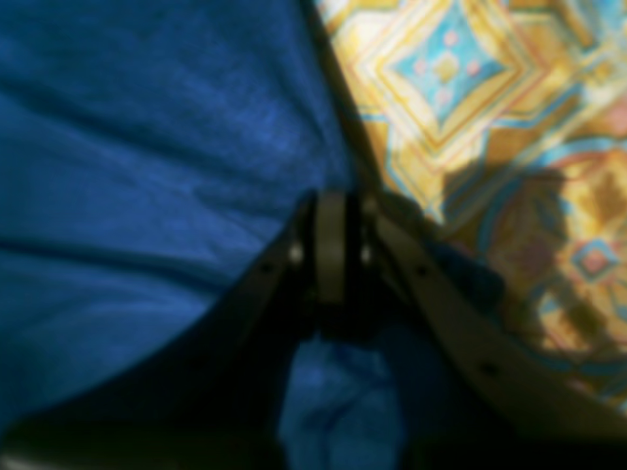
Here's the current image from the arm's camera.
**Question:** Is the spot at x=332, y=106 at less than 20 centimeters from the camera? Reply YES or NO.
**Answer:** YES

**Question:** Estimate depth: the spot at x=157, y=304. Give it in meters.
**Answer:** 0.150 meters

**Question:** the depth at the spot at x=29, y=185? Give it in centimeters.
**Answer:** 15.2 centimeters

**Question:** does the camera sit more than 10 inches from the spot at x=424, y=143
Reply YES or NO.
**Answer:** NO

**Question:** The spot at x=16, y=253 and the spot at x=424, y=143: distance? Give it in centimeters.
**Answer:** 17.1 centimeters

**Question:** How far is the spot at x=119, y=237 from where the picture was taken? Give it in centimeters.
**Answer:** 14.9 centimeters

